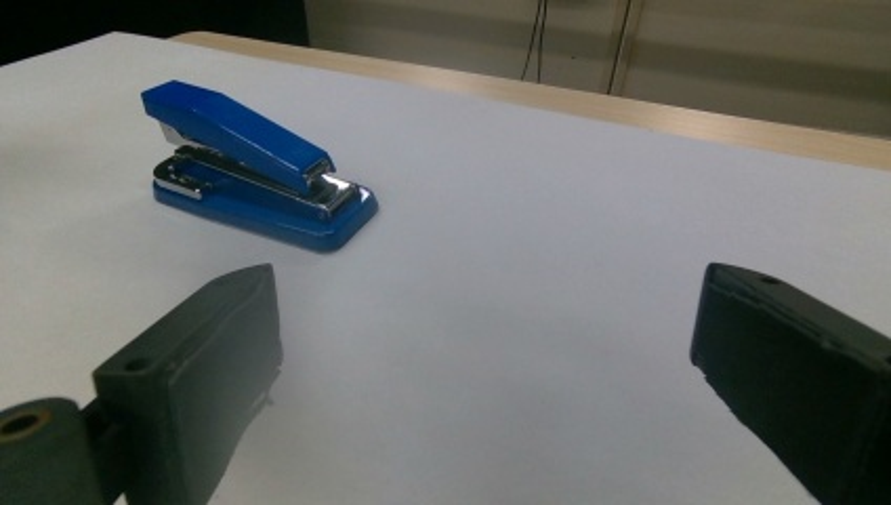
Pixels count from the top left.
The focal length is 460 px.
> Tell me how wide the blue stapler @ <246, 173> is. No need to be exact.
6 centimetres
